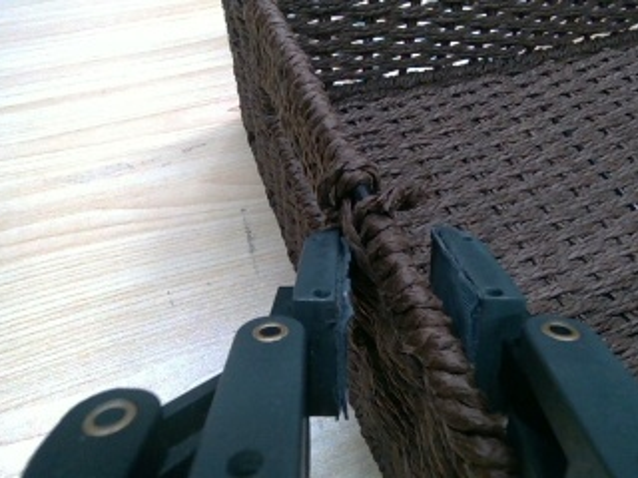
Question: At what distance from the camera does the spot at pixel (48,136) appear, in centimeters?
Answer: About 26.5 cm

Question: distance the spot at pixel (318,319) and the spot at pixel (72,128)
Answer in centimeters.
Answer: About 25.6 cm

Question: What's the z-distance of the spot at pixel (423,50) from the camera, in centimeters?
Answer: About 25.9 cm

Question: nearer the camera? the spot at pixel (318,319) or the spot at pixel (461,112)
Answer: The spot at pixel (318,319)

Question: For this image, is the spot at pixel (198,74) less than 20 cm away from the camera? Reply YES or NO.
Answer: NO

Question: Say the depth of the spot at pixel (72,128). Answer in centimeters.
Answer: About 26.8 cm

Question: Estimate the real-world distance between the spot at pixel (198,74) and the spot at pixel (423,50). Answer in centimeters.
Answer: About 14.9 cm

Question: Need depth of the spot at pixel (44,192) from the camera. Answer in centimeters.
Answer: About 24.2 cm

